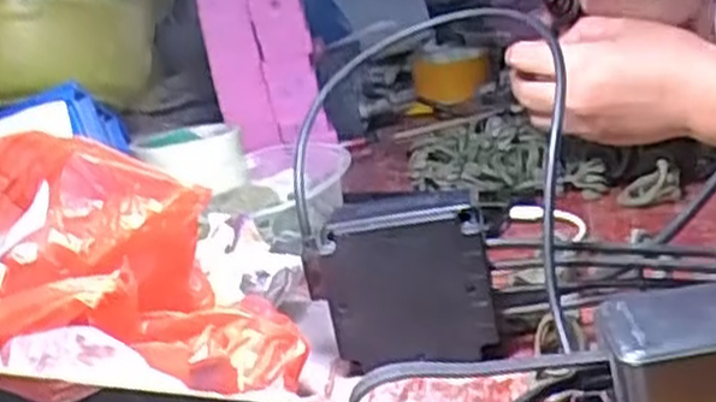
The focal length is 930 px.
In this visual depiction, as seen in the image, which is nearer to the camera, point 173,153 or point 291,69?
point 173,153

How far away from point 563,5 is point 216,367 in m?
0.460

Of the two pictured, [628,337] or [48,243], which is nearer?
[628,337]

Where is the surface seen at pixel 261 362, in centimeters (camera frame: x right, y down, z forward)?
(-4.3, 7.2, 41.0)

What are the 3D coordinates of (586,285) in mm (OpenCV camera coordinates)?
(107, 40, 441)

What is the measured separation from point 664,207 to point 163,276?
0.326m

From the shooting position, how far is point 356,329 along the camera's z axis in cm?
46.0

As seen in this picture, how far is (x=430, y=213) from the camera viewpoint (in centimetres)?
43.7

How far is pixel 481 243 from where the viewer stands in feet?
1.417

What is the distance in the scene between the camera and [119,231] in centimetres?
40.5

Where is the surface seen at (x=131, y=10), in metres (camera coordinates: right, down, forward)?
(-0.170, -0.143, 0.692)

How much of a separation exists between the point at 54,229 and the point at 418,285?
16.7 cm

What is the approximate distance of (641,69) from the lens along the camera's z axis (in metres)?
0.556

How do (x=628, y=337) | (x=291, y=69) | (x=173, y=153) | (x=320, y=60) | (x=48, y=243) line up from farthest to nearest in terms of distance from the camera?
(x=320, y=60) > (x=291, y=69) > (x=173, y=153) > (x=48, y=243) > (x=628, y=337)

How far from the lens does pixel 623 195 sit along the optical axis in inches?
24.18

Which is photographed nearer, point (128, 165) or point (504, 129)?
point (128, 165)

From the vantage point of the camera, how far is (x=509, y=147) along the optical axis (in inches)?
27.75

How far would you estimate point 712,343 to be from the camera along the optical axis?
32.3 centimetres

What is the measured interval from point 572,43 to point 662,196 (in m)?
0.112

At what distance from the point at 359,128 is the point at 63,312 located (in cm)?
57.0

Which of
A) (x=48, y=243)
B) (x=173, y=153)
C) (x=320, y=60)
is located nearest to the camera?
(x=48, y=243)

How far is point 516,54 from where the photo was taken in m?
0.609

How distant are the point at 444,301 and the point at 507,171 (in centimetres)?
27.7
